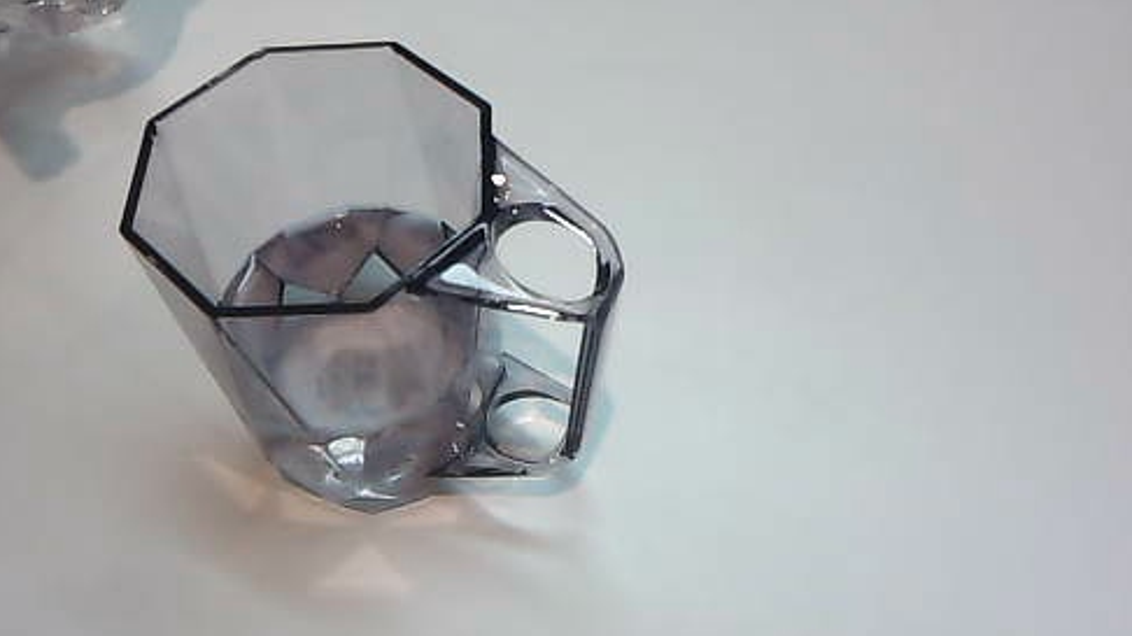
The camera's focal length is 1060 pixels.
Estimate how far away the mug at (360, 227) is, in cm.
26.4
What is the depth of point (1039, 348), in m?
0.30
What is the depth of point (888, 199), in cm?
33.5
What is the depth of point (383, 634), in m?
0.27
